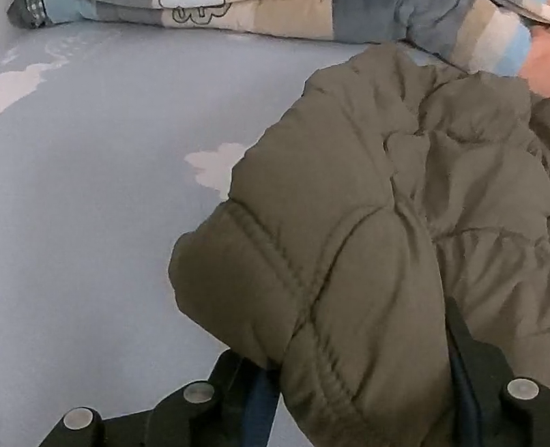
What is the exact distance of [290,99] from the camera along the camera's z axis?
0.457 m

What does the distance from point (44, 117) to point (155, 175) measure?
0.661 ft

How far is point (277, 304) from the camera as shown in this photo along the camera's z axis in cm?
9.7

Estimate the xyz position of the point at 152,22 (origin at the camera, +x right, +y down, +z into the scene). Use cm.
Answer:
(-20.6, -30.7, 59.3)

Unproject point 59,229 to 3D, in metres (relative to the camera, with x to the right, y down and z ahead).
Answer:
(-0.184, 0.007, 0.324)

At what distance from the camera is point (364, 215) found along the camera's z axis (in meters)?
0.110

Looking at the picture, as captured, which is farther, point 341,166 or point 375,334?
point 341,166

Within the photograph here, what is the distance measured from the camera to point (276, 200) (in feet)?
0.355

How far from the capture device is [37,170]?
0.375 metres

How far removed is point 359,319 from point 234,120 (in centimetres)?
36.1

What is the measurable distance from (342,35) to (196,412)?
1.826 ft

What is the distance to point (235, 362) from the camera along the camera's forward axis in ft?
0.313

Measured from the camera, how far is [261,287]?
9.8 cm

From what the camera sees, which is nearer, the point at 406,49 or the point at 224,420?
the point at 224,420

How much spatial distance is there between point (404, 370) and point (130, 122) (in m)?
0.409

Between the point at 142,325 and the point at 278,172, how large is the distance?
7.77 inches

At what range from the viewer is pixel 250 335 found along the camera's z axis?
9.6cm

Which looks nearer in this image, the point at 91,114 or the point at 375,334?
the point at 375,334

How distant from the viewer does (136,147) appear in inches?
15.61

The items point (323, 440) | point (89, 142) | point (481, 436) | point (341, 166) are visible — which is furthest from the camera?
point (89, 142)

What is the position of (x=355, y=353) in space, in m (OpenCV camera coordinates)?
(0.018, 0.030, 0.093)

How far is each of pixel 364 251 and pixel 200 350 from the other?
0.181 meters

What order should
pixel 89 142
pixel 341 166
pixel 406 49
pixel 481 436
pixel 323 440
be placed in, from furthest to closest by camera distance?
pixel 406 49 → pixel 89 142 → pixel 341 166 → pixel 323 440 → pixel 481 436
